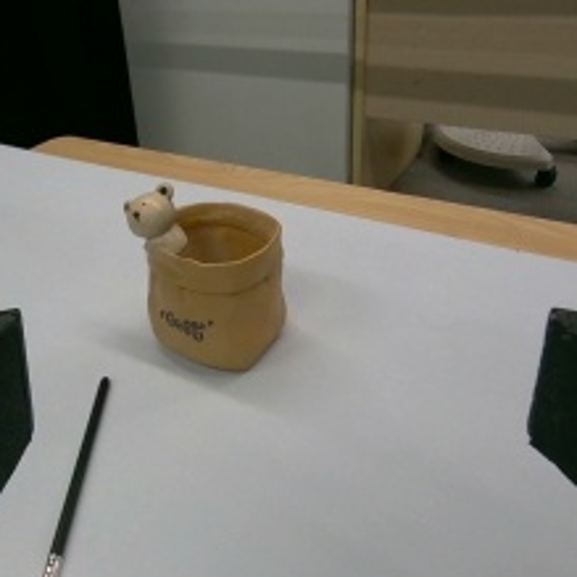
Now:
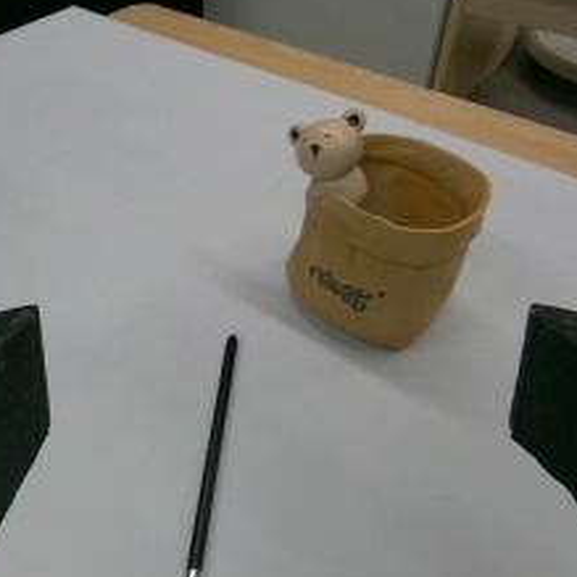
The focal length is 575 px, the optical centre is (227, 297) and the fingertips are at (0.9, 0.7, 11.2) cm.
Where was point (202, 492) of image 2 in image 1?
[67, 498]
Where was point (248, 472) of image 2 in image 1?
[110, 480]
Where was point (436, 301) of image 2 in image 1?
[262, 326]
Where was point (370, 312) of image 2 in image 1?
[207, 339]
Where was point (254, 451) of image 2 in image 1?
[115, 464]
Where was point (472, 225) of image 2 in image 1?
[266, 255]
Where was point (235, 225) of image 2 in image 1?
[117, 295]
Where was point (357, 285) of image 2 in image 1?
[191, 318]
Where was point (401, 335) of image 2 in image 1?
[239, 357]
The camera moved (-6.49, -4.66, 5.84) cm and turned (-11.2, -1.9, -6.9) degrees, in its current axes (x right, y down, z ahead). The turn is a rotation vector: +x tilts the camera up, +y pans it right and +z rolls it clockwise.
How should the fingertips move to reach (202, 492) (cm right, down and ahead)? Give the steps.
Same point in image 1: (67, 498)
Lens distortion: small
Without the rotation = (67, 498) rotated by (11.2, 1.9, 6.9) degrees = (79, 359)
Parallax in y = 359 - 492 = -133 px
Pixels from centre = 359 - 297 = 62 px
Depth = (focal length * move down - pixels from centre * move ahead) / parallax = (575 * (-4.66) - 62 * 5.84) / (-133) = (-2679.5 - 362.08) / (-133) = -3041.58 / (-133) = 22.9 cm
Right of the camera = (x - centre x) * depth / focal length = (202 - 227) * 22.9 / 575 = -1.0 cm
Down from the camera = (y - centre y) * depth / focal length = (492 - 297) * 22.9 / 575 = 7.8 cm
From the fingertips = (right, down, depth) - fingertips = (-1.0, 7.8, 22.9) - (0.9, 0.7, 11.2) = (-1.9, 7.1, 11.7) cm
Would closing now pinch that exact spot? no
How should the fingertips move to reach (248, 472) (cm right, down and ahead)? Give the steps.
Same point in image 1: (110, 480)
Lens distortion: small
Without the rotation = (110, 480) rotated by (11.2, 1.9, 6.9) degrees = (120, 348)
Parallax in x = 120 - 248 = -128 px
Pixels from centre = 120 - 227 = -107 px
Depth = (focal length * move right - pixels from centre * move ahead) / parallax = (575 * (-6.49) - (-107) * 5.84) / (-128) = (-3731.75 - (-624.88)) / (-128) = -3106.87 / (-128) = 24.3 cm
Right of the camera = (x - centre x) * depth / focal length = (248 - 227) * 24.3 / 575 = 0.9 cm
Down from the camera = (y - centre y) * depth / focal length = (472 - 297) * 24.3 / 575 = 7.4 cm
From the fingertips = (right, down, depth) - fingertips = (0.9, 7.4, 24.3) - (0.9, 0.7, 11.2) = (0.0, 6.7, 13.1) cm
Would closing now pinch that exact spot? no
